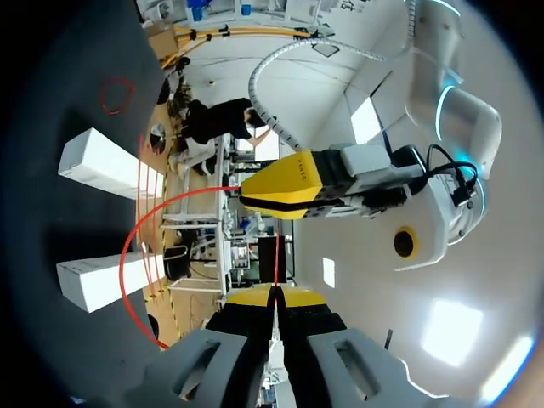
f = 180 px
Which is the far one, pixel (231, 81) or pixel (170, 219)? pixel (231, 81)
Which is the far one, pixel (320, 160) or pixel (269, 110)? pixel (269, 110)
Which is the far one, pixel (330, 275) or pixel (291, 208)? pixel (330, 275)
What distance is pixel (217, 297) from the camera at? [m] 3.96 m
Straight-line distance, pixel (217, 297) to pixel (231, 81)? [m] 4.67 m
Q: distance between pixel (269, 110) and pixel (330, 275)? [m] 3.65 m
